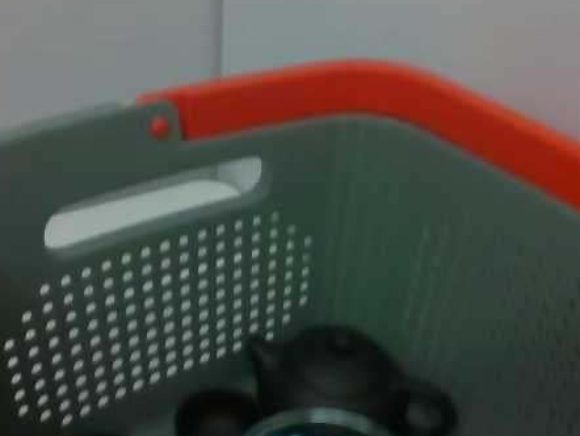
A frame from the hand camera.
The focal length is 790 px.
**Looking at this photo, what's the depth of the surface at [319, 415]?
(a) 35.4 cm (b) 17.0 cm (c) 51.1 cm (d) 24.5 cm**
a

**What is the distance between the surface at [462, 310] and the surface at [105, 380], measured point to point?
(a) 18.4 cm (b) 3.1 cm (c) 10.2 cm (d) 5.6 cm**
a

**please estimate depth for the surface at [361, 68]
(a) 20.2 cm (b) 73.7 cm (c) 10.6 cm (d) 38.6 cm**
d

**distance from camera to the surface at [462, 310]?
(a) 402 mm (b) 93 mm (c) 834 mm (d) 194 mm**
a

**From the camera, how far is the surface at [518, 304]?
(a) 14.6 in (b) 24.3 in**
a

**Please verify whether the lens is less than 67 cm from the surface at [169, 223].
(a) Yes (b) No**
a

